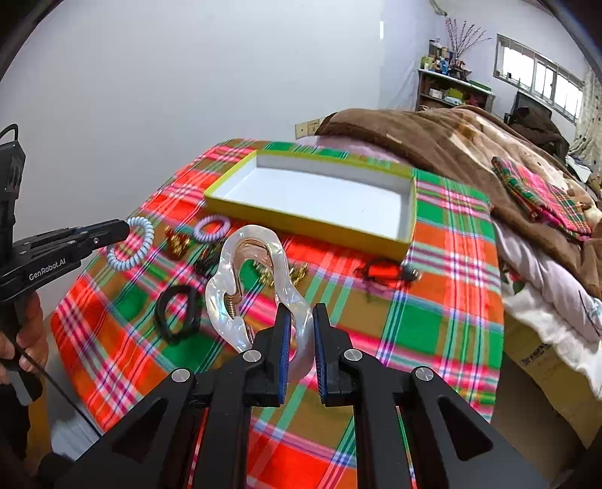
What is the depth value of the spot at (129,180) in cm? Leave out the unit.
72.6
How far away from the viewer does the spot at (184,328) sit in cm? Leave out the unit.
19.3
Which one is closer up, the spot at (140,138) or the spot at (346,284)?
spot at (346,284)
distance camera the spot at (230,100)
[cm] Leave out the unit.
83.1
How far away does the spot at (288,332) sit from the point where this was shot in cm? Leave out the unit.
9.2
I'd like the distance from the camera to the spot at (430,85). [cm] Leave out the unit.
152.1
